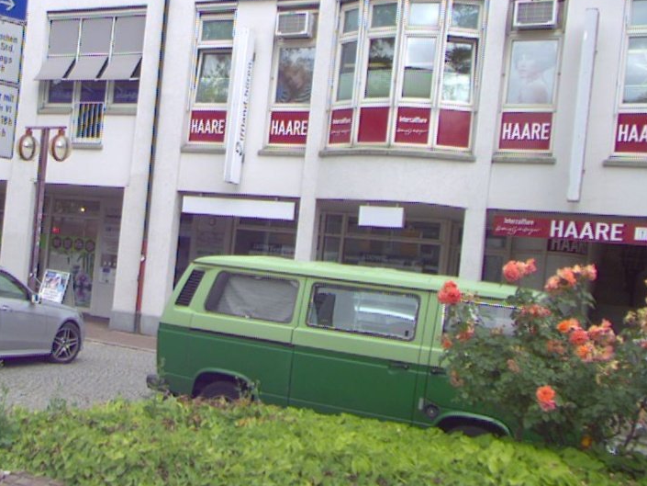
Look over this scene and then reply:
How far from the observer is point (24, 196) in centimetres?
2035

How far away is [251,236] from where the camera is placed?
24385mm

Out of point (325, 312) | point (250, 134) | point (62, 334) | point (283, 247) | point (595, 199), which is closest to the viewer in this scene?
point (325, 312)

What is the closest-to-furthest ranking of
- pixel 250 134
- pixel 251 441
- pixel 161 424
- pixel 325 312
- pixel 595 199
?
pixel 251 441
pixel 161 424
pixel 325 312
pixel 595 199
pixel 250 134

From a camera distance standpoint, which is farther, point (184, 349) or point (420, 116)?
point (420, 116)

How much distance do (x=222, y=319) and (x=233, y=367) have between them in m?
0.50

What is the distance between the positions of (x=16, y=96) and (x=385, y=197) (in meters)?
11.6

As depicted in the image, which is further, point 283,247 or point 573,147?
point 283,247

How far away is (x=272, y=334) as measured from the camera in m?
9.19

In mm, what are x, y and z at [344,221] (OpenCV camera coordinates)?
(401, -440, 20749)

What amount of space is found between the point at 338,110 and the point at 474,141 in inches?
102

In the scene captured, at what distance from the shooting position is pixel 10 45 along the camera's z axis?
603 cm

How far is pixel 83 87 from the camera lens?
2041 centimetres

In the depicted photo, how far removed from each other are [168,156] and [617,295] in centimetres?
1141

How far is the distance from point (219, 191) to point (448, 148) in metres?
4.62

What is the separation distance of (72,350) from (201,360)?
15.8 ft

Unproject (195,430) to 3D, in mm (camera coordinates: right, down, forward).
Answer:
(-913, 1298, 6451)

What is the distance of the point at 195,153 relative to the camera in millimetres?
19125

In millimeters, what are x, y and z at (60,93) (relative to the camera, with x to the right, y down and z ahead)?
(-6114, -3395, 20581)

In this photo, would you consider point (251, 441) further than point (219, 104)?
No

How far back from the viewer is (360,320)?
34.5 ft

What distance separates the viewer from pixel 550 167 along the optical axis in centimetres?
1696

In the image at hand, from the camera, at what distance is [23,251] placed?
20297 mm
